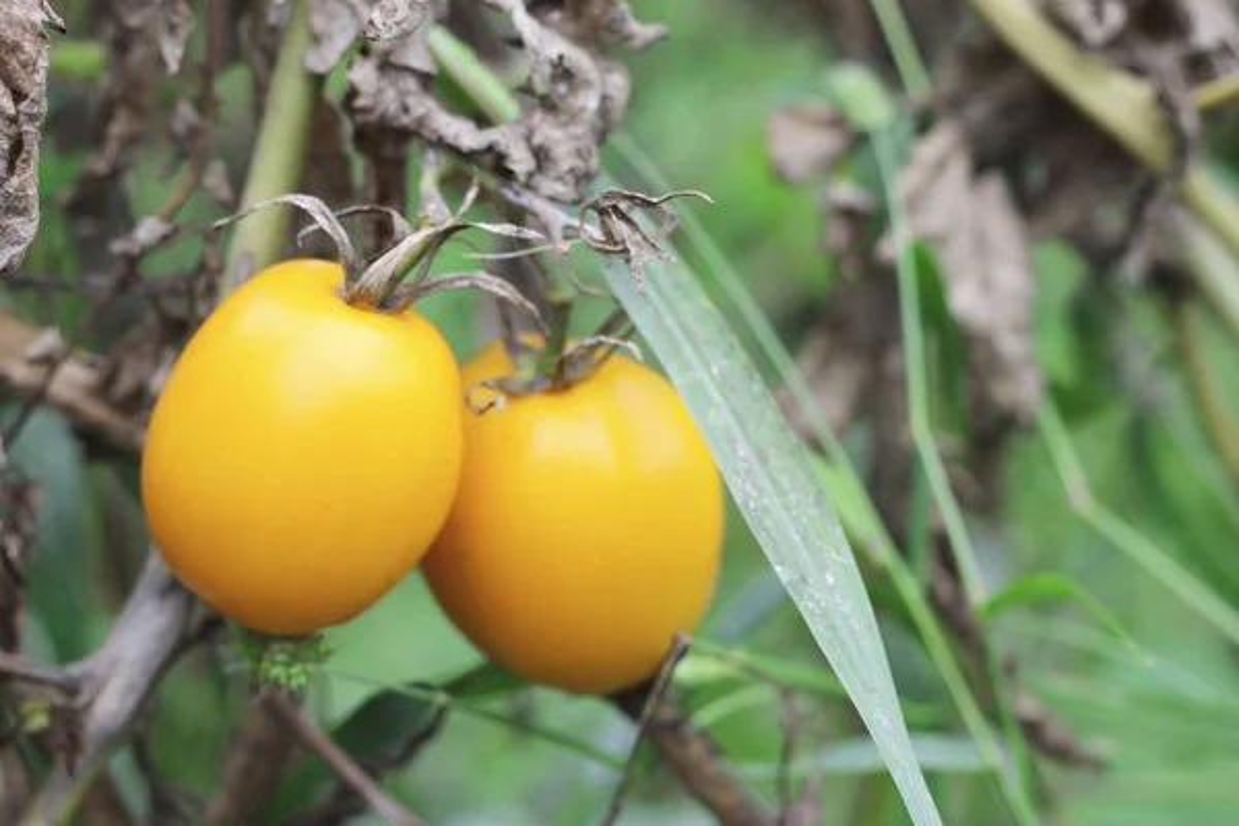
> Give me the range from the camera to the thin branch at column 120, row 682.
About 41.2 centimetres.
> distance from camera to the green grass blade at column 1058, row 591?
Somewhere near 50.6 centimetres.
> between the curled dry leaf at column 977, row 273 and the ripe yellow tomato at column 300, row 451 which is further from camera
The curled dry leaf sits farther back.
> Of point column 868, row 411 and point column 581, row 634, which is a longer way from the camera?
I think point column 868, row 411.
